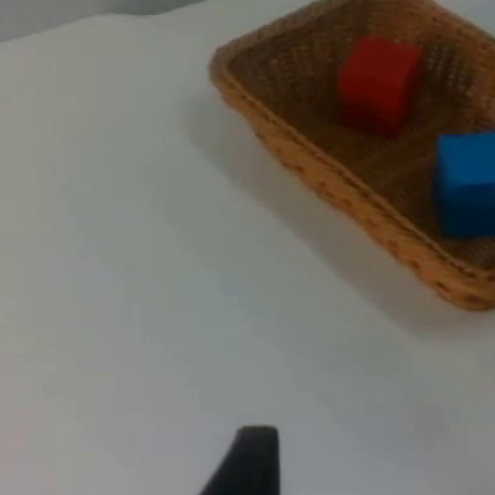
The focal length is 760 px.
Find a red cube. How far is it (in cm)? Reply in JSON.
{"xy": [378, 74], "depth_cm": 55.4}
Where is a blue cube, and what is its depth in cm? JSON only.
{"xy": [481, 182], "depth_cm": 48.1}
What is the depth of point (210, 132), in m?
0.61
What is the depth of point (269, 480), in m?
0.10
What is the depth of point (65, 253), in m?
0.53
